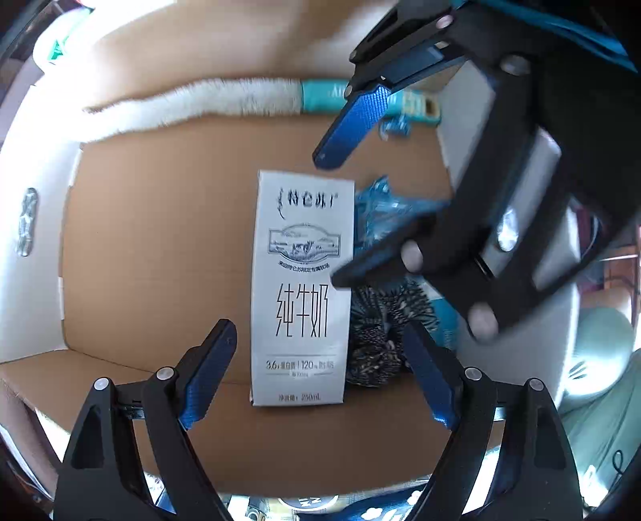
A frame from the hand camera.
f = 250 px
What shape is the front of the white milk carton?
A tall rectangle
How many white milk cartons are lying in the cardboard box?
There is one white milk carton.
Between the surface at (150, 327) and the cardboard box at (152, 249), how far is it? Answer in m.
0.08 m
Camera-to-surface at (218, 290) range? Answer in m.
0.20 m
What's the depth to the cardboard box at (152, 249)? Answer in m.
0.20 m
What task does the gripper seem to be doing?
Picking items from a box
